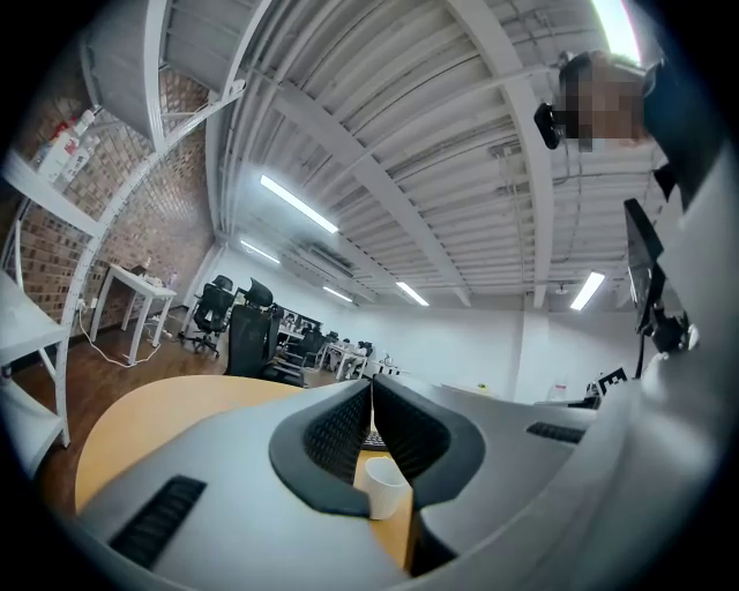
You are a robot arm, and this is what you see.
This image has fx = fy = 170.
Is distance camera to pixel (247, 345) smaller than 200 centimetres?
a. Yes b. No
a
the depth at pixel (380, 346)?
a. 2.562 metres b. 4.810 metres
b
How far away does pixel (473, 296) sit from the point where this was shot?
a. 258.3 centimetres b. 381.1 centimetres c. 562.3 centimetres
b
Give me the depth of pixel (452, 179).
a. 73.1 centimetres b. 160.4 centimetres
b
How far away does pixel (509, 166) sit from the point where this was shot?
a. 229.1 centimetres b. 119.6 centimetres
b
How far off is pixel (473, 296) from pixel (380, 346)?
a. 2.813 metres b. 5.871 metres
a
